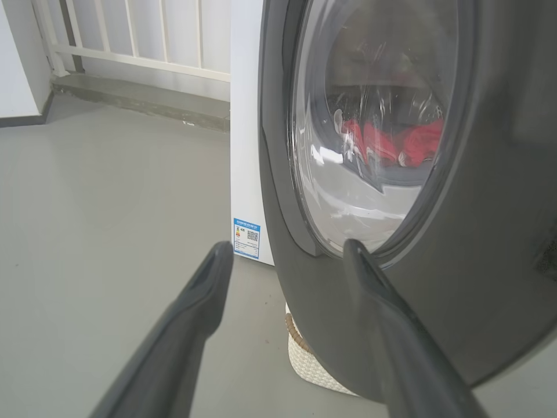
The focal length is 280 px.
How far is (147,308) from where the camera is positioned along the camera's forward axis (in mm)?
583

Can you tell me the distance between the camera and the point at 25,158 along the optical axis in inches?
38.87

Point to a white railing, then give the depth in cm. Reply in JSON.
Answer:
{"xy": [148, 61], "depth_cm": 131.1}

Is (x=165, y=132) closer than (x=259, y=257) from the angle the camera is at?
No

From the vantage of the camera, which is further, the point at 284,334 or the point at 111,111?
the point at 111,111

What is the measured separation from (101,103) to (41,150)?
0.517 meters

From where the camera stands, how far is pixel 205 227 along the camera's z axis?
79.9cm

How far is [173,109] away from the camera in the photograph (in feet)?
4.225

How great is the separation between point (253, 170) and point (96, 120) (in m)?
1.119

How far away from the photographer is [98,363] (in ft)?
1.592

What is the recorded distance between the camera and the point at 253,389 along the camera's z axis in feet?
1.562

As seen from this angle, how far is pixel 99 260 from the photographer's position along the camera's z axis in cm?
67.3

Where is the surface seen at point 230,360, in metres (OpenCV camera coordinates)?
(-0.090, 0.281, 0.513)

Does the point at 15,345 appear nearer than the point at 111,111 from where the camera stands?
Yes

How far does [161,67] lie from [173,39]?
0.134 meters

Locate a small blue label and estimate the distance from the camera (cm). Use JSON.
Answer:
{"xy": [246, 236], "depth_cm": 65.3}

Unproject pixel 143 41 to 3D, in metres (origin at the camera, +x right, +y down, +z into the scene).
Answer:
(-0.591, -0.734, 1.281)

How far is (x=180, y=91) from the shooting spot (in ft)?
4.630

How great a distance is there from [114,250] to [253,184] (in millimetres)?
408
